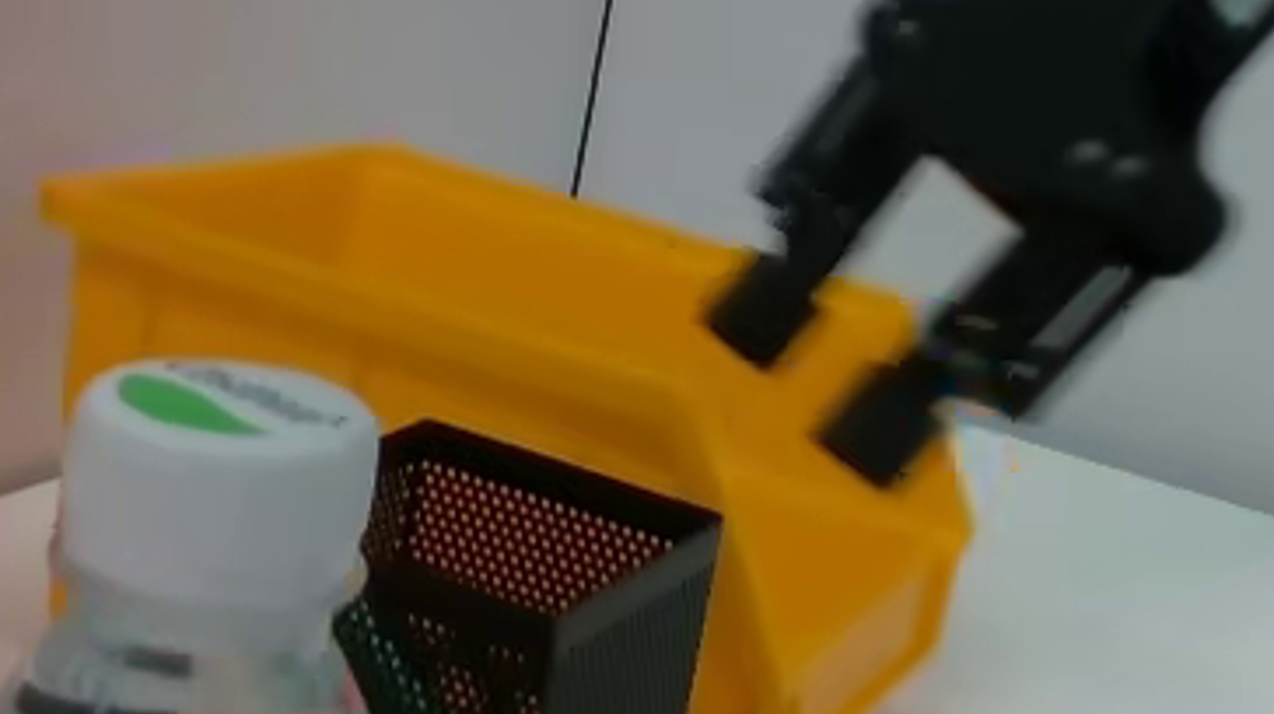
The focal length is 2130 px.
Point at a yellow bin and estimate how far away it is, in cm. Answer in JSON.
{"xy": [201, 267], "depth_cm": 51.0}
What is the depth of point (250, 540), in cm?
21.7
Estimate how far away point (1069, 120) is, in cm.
36.7
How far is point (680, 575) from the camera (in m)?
0.41
